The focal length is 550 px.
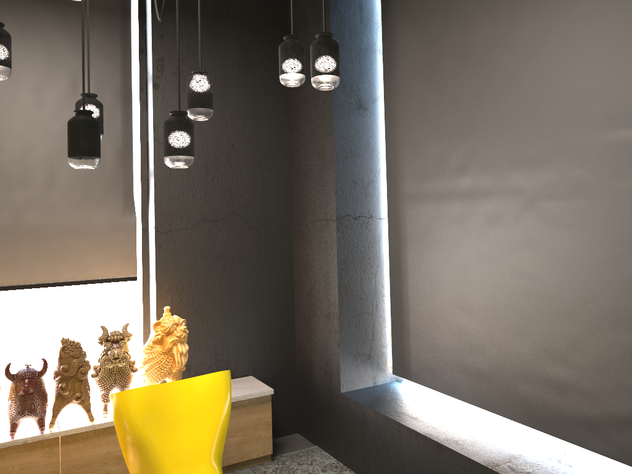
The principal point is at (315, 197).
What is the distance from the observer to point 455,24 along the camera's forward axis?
11.2 ft

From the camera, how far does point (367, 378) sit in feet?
12.9

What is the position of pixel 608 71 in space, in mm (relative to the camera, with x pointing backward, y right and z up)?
(-2555, 1368, 588)

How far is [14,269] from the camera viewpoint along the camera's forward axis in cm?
367

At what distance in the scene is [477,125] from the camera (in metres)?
3.27

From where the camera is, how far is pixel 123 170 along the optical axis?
4049 mm

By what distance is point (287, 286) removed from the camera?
14.5 feet

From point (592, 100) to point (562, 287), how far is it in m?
0.94

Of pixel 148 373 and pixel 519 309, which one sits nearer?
pixel 519 309

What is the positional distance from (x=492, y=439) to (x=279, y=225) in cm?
219

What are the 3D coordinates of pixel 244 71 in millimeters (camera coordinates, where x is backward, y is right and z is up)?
(-4312, -568, 992)

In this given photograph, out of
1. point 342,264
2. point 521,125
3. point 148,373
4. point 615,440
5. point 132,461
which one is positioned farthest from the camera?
point 342,264

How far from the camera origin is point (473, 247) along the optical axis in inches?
130

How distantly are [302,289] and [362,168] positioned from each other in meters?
1.09

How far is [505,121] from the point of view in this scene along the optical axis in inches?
121

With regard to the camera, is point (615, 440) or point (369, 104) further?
point (369, 104)

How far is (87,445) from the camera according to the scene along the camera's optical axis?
10.8 ft

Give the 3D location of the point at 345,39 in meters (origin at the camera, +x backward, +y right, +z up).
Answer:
(-3.98, 0.22, 1.15)

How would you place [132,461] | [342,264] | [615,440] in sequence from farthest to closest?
1. [342,264]
2. [132,461]
3. [615,440]

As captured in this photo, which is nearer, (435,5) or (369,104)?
(435,5)

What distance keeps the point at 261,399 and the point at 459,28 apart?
2812mm

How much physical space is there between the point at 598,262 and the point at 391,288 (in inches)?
65.3

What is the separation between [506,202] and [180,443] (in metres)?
2.19
